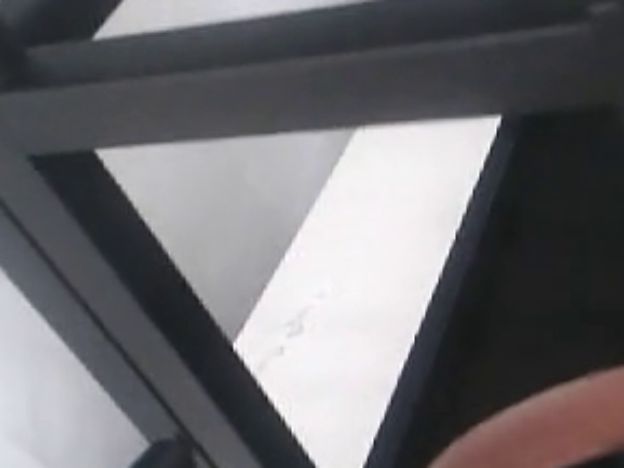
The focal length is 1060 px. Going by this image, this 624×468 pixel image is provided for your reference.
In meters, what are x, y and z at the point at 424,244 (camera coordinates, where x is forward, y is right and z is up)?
(0.581, 0.062, -0.006)

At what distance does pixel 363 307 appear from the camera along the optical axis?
0.566 metres

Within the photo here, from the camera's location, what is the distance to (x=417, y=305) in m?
0.547

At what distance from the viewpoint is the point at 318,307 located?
1.910ft

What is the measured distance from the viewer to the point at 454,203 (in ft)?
1.954

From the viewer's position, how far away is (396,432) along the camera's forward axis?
0.870ft

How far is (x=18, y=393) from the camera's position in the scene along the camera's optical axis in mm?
562

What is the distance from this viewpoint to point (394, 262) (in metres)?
0.582

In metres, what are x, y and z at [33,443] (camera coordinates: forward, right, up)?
(0.572, -0.146, -0.110)

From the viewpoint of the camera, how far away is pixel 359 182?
2.138 feet

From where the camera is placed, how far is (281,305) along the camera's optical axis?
59.7 cm
